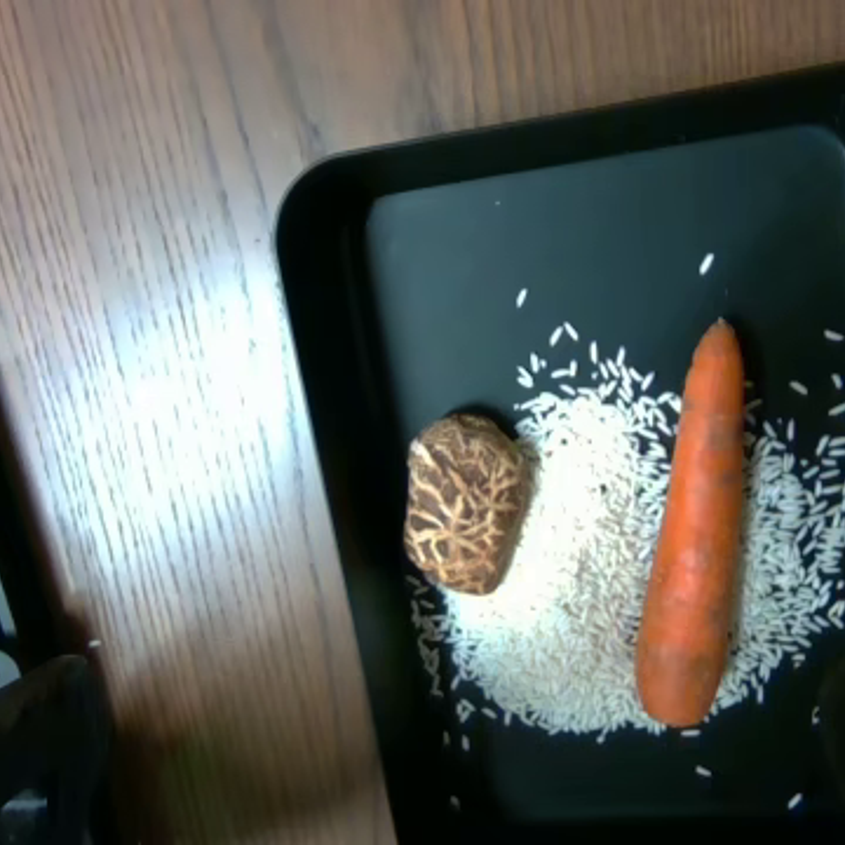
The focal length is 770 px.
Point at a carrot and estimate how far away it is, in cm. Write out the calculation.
Position in the image: (691, 585)
Edges: (669, 725), (734, 336)
Size in pixels = √((734 − 669)² + (725 − 336)²) = 394 px
Physical size ≈ 13.2 cm
Depth = focal length × physical size / size in pixels = 770 × 13.2 / 394 = 25.8 cm
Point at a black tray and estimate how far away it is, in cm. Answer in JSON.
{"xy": [771, 172], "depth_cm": 23.7}
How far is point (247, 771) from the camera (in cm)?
32.8
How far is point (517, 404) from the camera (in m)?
0.265
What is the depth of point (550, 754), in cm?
29.9
